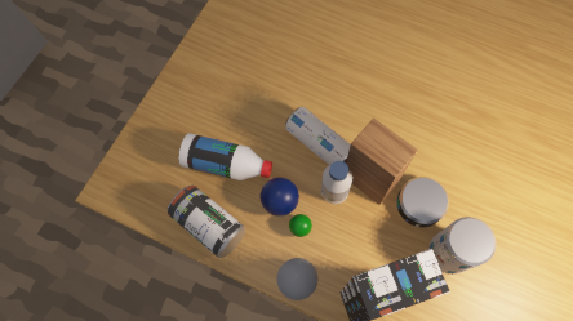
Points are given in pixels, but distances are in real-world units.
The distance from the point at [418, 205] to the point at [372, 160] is 15.2 centimeters.
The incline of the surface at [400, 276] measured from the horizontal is 0°.
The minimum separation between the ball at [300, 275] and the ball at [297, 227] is 3.9 centimeters.
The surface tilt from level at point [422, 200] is 0°.
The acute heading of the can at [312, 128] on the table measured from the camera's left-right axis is 43°.
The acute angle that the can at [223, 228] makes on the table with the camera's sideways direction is 40°.
